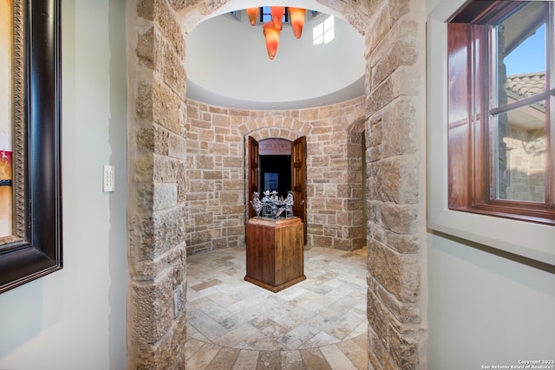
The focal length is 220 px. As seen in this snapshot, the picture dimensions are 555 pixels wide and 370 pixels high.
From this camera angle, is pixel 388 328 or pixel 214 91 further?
pixel 214 91

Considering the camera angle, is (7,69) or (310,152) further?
(310,152)

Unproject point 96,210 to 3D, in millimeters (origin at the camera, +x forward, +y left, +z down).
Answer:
(949, 763, 106)

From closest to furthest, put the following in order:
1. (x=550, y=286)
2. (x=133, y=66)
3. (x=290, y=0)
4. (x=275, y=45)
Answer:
(x=550, y=286)
(x=133, y=66)
(x=290, y=0)
(x=275, y=45)

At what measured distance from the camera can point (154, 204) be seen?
1044mm

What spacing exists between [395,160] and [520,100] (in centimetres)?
44

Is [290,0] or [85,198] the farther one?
[290,0]

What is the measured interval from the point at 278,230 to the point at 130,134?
183 cm

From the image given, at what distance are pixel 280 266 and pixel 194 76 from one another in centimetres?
292

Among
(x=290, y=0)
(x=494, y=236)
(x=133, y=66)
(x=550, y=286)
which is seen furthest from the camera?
(x=290, y=0)

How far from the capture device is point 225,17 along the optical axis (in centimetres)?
363

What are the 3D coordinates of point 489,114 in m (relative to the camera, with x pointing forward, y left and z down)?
(0.83, -0.79, -0.26)

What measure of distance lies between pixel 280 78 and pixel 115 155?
361cm

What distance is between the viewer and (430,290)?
103cm

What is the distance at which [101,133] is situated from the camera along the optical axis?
0.97 meters

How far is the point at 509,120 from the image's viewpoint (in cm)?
78

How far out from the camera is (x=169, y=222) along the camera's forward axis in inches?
45.9

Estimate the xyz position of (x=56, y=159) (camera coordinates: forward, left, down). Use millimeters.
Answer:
(747, 733, -84)

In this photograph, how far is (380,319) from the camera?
1228mm

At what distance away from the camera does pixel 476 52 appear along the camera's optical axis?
0.88 meters

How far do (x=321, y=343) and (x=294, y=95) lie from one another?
11.8 ft

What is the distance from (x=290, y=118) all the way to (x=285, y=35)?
141cm

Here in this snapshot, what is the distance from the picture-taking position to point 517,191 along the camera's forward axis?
76 cm
